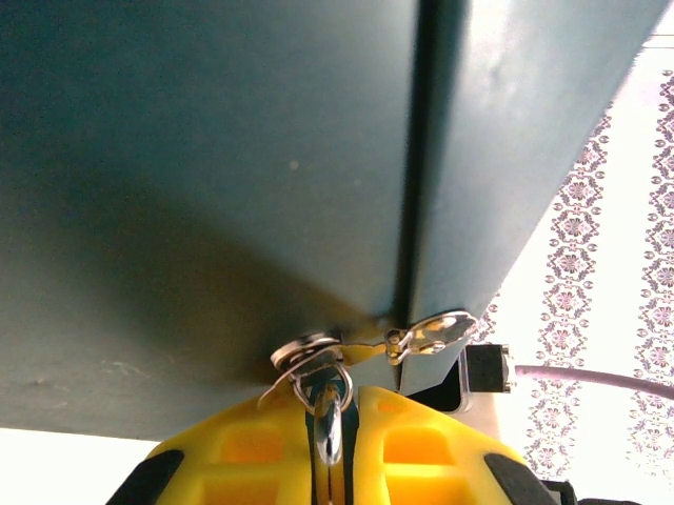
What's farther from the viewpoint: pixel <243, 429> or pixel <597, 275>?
pixel <597, 275>
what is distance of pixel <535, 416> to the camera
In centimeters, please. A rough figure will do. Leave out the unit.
63
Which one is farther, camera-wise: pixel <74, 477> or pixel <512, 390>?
pixel <512, 390>
